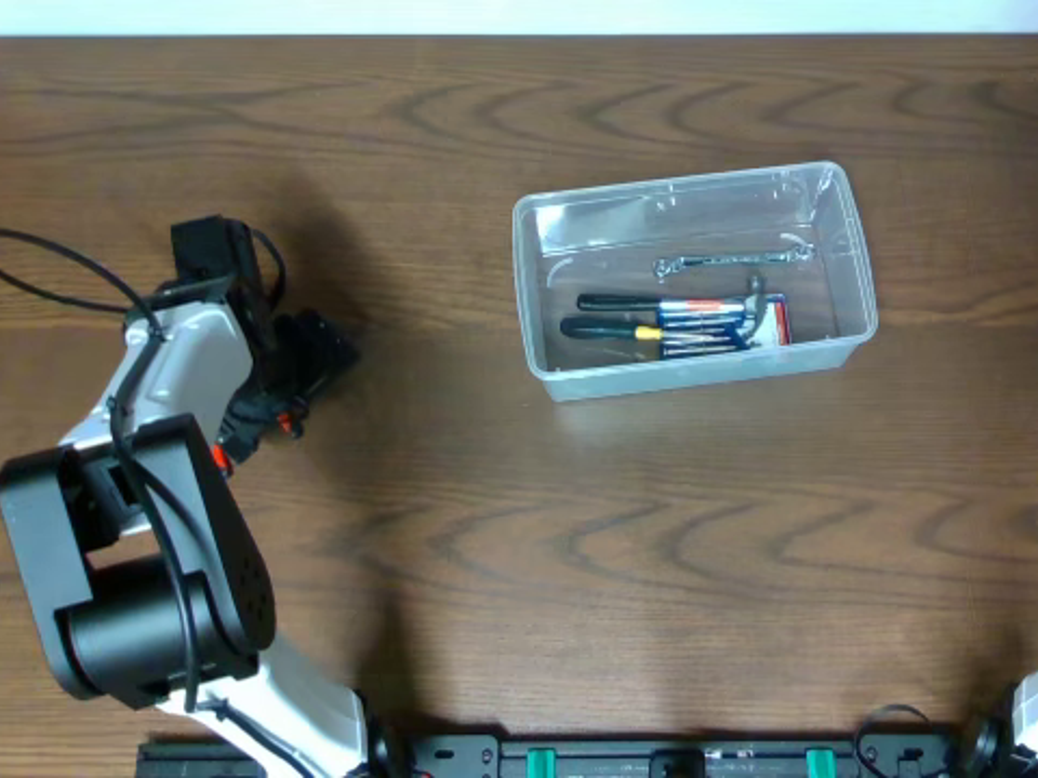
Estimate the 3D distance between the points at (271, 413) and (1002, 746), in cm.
62.4
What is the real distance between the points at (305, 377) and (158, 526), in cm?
38.4
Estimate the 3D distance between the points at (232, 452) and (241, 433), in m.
0.03
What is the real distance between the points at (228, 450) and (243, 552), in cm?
37.4
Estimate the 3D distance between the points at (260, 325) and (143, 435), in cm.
22.0
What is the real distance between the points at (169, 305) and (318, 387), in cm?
20.6
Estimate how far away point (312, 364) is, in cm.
84.3
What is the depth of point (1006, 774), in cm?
68.0
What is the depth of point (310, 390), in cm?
83.8
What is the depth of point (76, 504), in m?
0.49
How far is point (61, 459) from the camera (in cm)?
47.2
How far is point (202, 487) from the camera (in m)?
0.47
